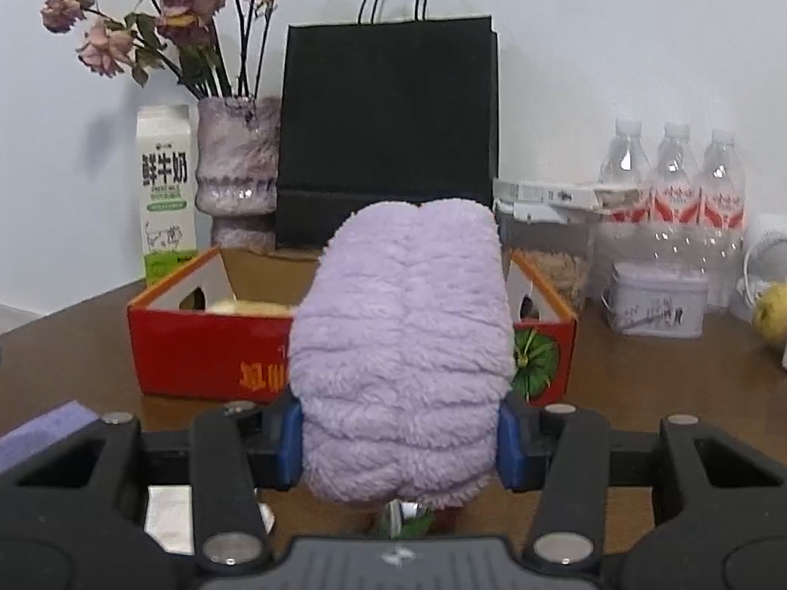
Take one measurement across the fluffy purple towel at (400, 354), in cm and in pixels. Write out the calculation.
Actual size ≈ 5.0 cm
Edges: (287, 354), (513, 354)
Size in pixels = 513 − 287 = 226 px
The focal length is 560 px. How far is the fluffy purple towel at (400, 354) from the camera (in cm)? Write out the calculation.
Depth = focal length × actual size / size in pixels = 560 × 5.0 / 226 = 12.4 cm
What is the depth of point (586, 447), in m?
0.083
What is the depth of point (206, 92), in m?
0.672
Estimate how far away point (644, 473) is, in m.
0.089
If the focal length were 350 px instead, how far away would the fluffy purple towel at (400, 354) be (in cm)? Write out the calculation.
Depth = focal length × actual size / size in pixels = 350 × 5.0 / 226 = 7.7 cm
